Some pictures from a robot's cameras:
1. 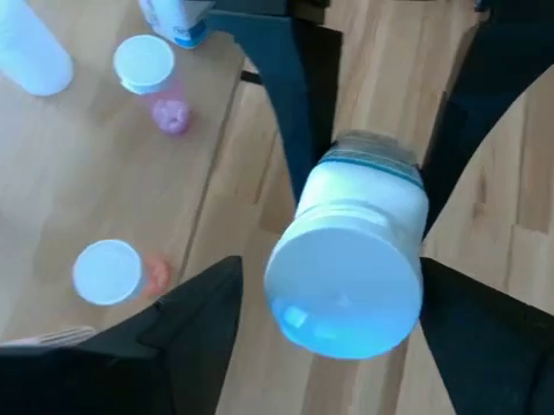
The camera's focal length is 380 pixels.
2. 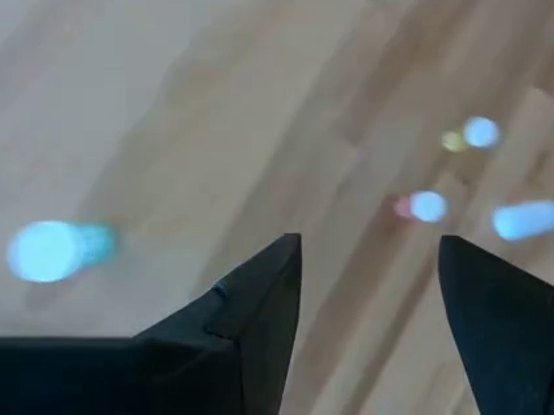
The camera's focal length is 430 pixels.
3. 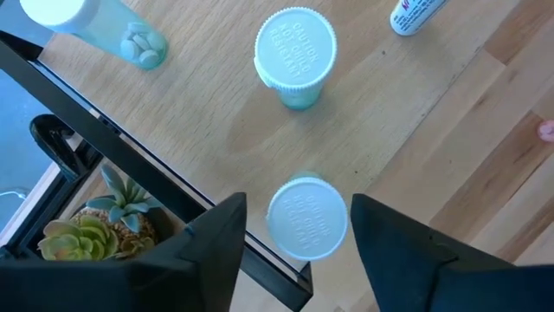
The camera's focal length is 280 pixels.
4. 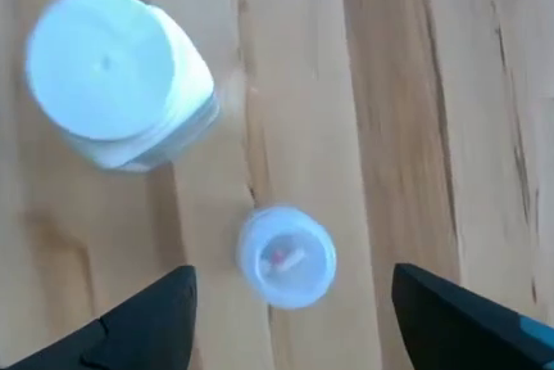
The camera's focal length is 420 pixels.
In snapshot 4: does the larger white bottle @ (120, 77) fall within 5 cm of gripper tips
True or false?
false

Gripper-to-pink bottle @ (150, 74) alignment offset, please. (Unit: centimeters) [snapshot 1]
7.9 to the left and 5.6 up

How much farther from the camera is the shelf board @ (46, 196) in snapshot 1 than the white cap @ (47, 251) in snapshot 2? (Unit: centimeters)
2.7

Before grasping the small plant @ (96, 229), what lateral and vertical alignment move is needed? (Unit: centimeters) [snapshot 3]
16.8 to the left and 8.4 down

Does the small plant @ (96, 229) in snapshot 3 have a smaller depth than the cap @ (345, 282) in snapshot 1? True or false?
false

